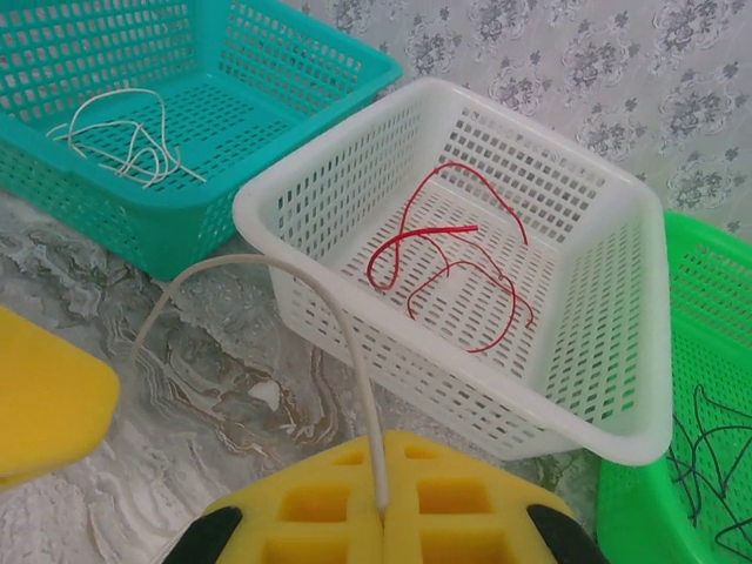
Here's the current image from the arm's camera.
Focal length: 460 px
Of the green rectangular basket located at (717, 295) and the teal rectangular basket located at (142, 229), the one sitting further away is the green rectangular basket.
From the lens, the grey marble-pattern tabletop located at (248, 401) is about 29 cm away.
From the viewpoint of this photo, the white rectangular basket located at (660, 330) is 28 cm away.
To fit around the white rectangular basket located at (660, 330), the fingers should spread 26 cm.
